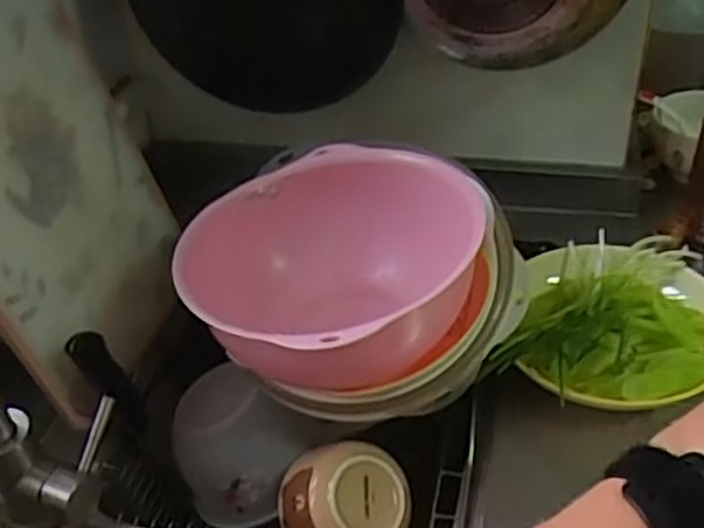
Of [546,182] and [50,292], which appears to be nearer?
[50,292]

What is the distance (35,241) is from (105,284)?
9.0cm

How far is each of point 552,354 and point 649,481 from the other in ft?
1.142

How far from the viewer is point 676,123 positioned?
0.902 m

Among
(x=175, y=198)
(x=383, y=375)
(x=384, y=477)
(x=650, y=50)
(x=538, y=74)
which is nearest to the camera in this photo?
(x=383, y=375)

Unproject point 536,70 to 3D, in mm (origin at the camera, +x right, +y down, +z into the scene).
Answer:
(179, -187, 761)

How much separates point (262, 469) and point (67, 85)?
381 mm

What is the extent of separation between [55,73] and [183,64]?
179 millimetres

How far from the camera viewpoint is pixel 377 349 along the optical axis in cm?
55.4

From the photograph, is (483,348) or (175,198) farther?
(175,198)

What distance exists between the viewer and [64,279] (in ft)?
2.200

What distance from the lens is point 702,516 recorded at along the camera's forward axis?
0.297 meters

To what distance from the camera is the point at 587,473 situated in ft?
2.145

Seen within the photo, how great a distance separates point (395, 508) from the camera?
0.657 m

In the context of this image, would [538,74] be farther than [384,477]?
Yes

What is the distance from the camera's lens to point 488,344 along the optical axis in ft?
2.146

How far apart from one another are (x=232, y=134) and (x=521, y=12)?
0.375 metres

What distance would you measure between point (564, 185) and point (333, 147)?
0.291 meters

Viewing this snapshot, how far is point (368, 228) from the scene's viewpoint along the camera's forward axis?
2.251 feet

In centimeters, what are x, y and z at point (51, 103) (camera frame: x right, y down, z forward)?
(-25.9, -13.9, 66.6)

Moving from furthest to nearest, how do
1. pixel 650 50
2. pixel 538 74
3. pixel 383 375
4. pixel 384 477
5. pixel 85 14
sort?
pixel 650 50 → pixel 85 14 → pixel 538 74 → pixel 384 477 → pixel 383 375

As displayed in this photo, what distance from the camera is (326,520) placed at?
640mm

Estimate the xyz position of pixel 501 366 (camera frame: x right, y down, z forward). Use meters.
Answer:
(0.124, 0.085, 0.651)
